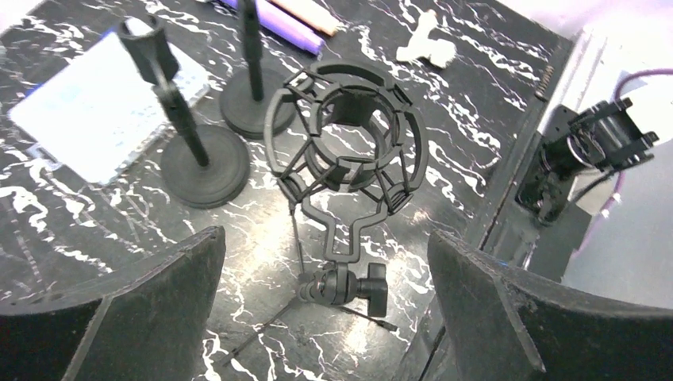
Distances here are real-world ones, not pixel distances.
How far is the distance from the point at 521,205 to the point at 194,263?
1.683 ft

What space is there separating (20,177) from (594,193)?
2.646 feet

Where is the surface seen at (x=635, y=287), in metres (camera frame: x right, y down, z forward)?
(0.444, 0.137, 0.493)

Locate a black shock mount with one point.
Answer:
(347, 151)

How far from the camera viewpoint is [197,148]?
0.39m

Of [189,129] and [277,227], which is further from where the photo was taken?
[277,227]

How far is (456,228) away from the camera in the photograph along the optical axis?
0.48m

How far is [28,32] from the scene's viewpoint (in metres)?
0.48

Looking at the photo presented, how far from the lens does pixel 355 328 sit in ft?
1.41

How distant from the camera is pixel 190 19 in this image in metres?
0.53

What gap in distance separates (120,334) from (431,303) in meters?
0.43

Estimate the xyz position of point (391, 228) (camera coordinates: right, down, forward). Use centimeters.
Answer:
(8.4, 4.8, 47.2)

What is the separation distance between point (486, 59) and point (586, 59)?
19.3 cm

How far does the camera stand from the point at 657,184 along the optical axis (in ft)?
1.81

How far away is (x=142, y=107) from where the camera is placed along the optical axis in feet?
1.52

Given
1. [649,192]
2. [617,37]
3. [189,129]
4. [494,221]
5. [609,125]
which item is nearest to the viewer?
[189,129]

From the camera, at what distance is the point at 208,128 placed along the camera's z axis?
1.512 ft

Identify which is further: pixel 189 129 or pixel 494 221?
pixel 494 221
